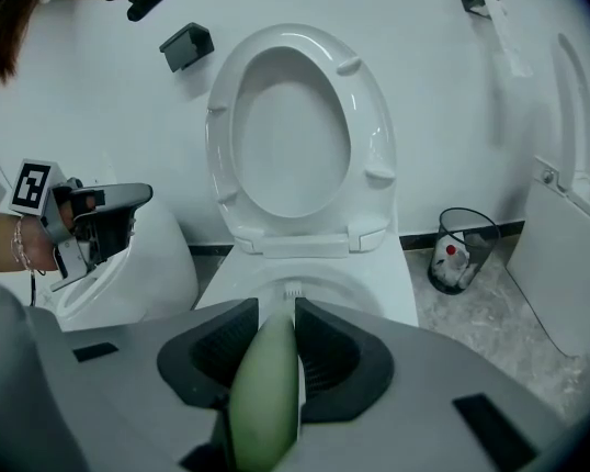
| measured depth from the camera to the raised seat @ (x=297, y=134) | 29 centimetres |
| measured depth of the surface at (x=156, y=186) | 76 centimetres |
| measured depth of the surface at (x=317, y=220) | 30 centimetres |
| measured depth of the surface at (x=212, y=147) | 29 centimetres |
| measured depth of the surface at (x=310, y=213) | 28 centimetres |
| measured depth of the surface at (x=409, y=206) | 63 centimetres |
